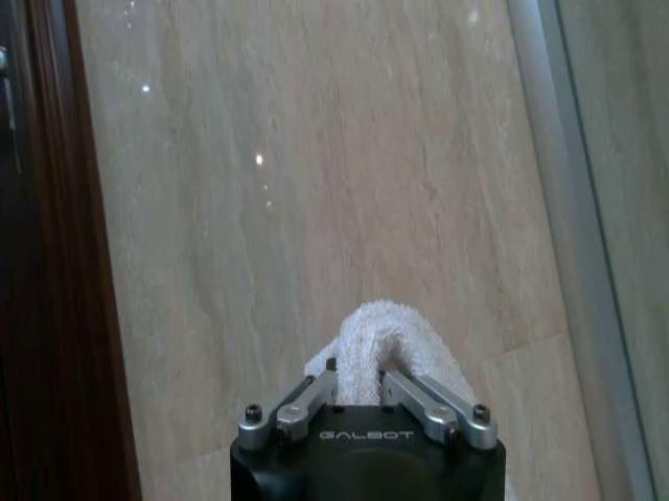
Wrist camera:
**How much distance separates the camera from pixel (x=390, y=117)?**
It's about 42.6 centimetres away.

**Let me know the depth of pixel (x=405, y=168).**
About 42.3 centimetres from the camera.

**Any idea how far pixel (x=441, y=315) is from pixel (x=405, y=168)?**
I get 14.3 centimetres.

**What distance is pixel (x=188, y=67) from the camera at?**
I'd say 40.8 centimetres.

